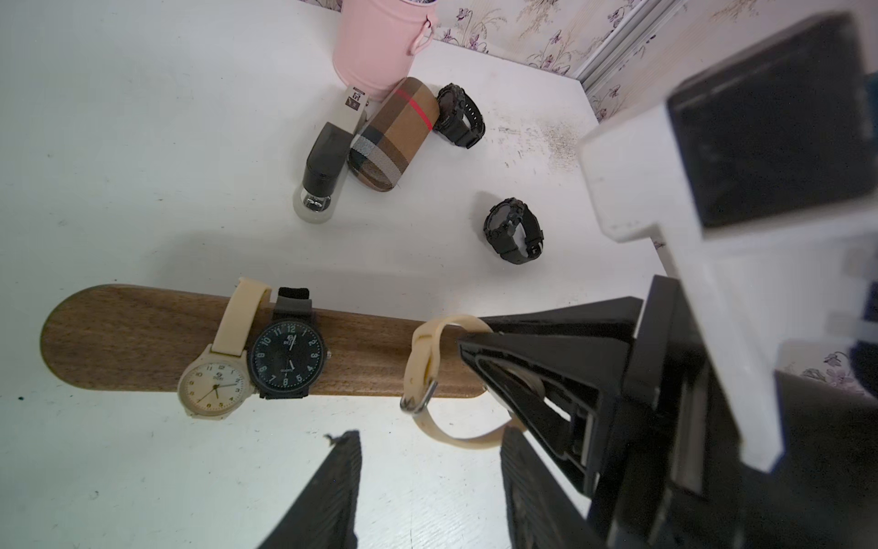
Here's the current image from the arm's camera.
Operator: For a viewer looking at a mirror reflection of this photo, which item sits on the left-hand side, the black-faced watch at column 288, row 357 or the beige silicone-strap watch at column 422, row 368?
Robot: the beige silicone-strap watch
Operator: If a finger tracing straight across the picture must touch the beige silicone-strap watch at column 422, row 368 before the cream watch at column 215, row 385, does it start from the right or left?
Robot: right
